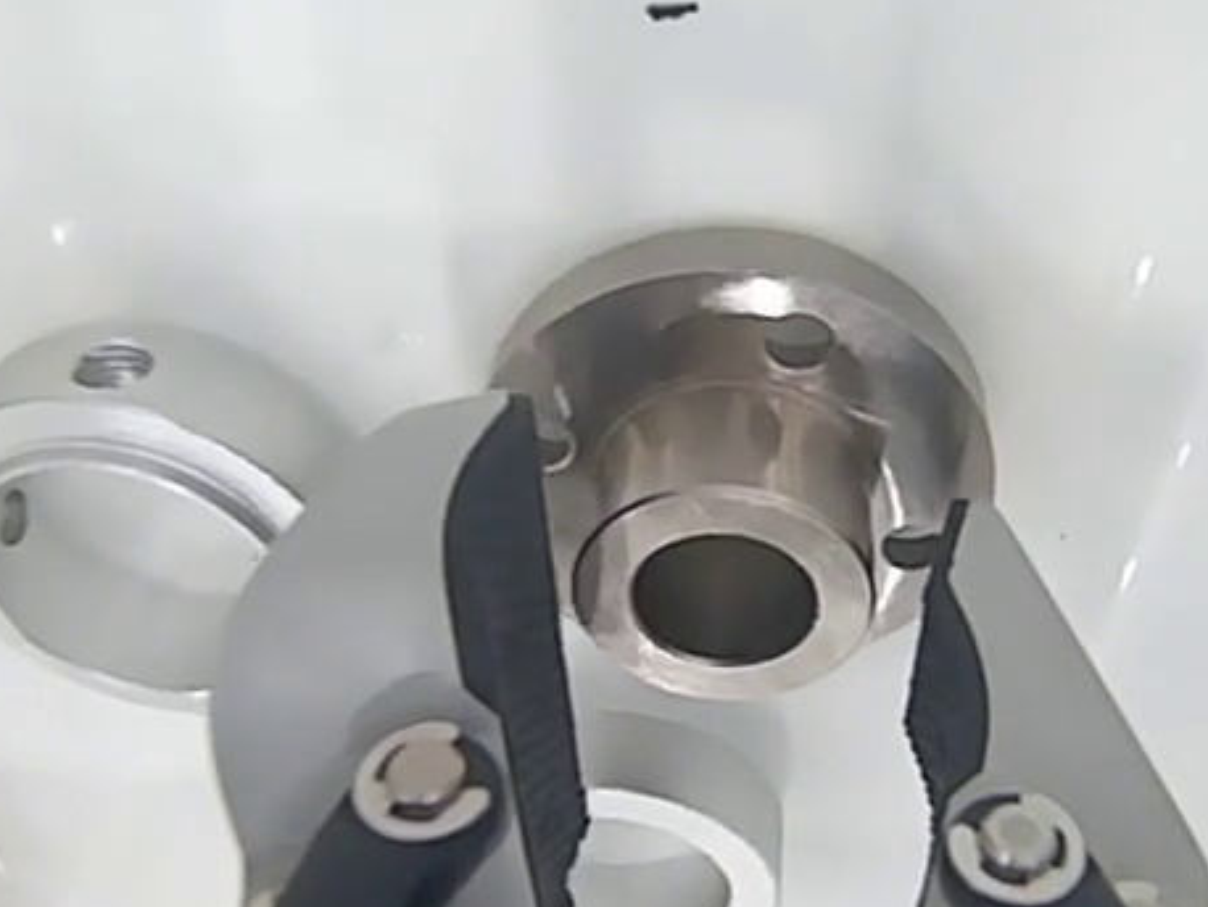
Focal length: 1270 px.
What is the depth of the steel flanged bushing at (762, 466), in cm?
12.9
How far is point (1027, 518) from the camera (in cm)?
14.8
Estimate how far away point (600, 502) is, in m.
0.12
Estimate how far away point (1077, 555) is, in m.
0.15
